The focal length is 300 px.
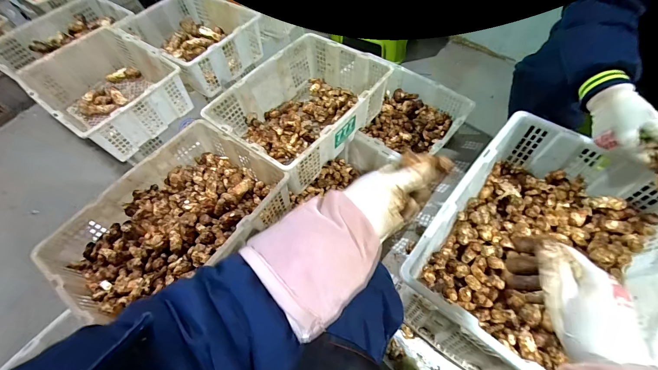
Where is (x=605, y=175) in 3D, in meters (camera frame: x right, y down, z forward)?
(0.581, -0.020, 0.622)

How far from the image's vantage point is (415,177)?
36.6 cm

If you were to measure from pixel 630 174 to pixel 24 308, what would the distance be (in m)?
1.68

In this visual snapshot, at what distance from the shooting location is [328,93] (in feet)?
3.41

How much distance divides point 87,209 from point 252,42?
80.8 cm

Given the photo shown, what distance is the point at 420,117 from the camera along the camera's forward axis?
1.08 meters

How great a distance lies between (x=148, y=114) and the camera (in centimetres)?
94.4

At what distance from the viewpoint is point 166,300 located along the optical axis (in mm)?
269

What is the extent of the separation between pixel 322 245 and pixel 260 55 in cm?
112.0

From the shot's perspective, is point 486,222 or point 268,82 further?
point 268,82

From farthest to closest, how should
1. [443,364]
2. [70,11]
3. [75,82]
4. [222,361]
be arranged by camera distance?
[70,11], [75,82], [443,364], [222,361]

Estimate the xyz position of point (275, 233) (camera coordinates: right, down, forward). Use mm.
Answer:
(-58, 52, 317)

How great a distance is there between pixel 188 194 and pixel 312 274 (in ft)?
1.93

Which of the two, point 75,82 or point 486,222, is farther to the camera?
point 75,82

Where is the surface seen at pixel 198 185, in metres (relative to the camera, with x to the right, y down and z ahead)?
(-0.348, 0.002, 0.791)

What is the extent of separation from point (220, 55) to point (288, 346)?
103.0 centimetres

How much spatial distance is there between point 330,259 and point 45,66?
1288mm

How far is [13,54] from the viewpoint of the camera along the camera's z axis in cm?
116.5

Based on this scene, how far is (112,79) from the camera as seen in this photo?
114.5cm

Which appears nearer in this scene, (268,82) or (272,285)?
(272,285)

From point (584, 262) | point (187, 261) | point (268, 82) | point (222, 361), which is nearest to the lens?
point (222, 361)

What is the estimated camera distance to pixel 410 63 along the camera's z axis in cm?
139.9

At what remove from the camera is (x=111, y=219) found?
73.1 centimetres
